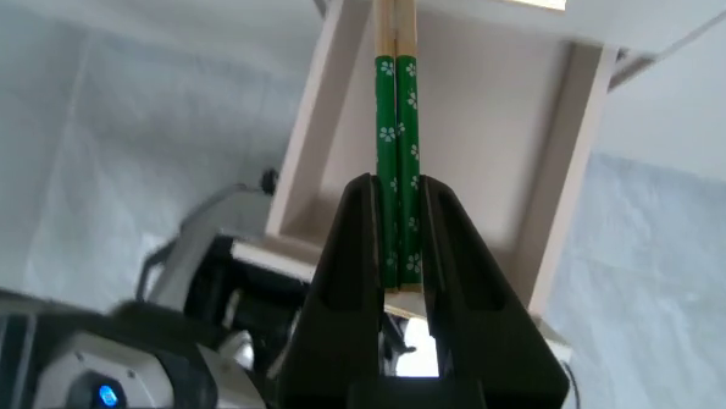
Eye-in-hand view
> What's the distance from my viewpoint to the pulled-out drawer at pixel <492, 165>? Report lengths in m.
0.624 meters
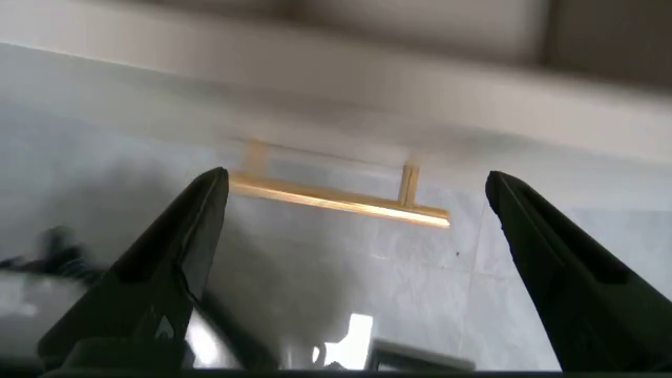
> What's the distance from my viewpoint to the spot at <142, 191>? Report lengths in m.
0.640 meters
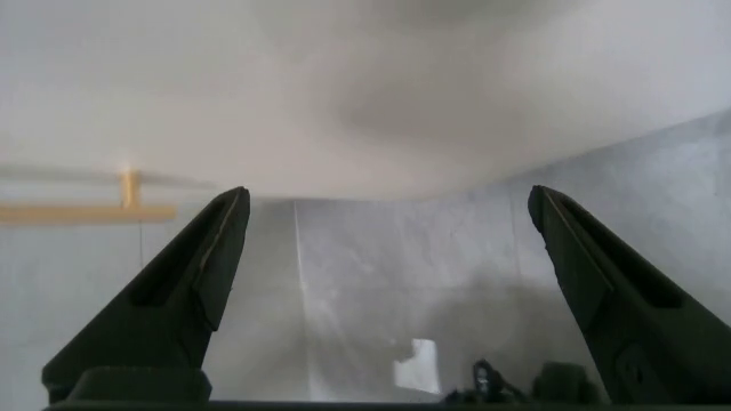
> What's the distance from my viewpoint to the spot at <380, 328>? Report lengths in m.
0.878 meters
